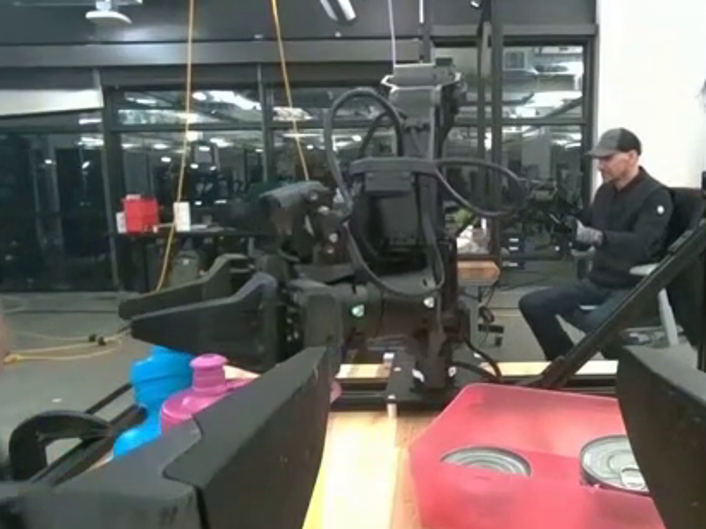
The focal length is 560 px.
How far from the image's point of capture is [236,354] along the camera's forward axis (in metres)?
0.333

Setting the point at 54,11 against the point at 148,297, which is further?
the point at 54,11

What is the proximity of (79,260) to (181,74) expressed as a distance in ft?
5.793

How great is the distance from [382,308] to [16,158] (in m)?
5.368

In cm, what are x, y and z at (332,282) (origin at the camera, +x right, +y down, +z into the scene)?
(-1.2, 1.2, 37.7)

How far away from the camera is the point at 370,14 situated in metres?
4.256

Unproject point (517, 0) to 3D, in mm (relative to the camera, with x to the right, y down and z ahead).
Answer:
(1262, -2017, 4134)

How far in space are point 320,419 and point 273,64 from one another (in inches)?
184.40

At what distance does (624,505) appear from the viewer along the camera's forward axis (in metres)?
0.371

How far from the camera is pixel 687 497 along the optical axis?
0.077 m

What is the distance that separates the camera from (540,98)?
4.248 metres

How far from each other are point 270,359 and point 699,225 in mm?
562

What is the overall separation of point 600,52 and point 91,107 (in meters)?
4.002

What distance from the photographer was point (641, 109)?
3.882 metres

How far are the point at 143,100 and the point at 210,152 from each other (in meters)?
0.670

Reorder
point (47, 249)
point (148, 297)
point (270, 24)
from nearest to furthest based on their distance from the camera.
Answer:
point (148, 297) < point (270, 24) < point (47, 249)

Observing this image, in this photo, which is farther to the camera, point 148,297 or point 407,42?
point 407,42

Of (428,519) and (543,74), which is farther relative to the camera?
(543,74)

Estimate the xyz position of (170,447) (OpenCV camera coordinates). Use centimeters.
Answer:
(-2.1, 2.2, 6.9)

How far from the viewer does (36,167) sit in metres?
4.929

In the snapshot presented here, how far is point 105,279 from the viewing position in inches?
196.40

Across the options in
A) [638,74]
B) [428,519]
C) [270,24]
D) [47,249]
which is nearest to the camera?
[428,519]

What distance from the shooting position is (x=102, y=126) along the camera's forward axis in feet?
15.736
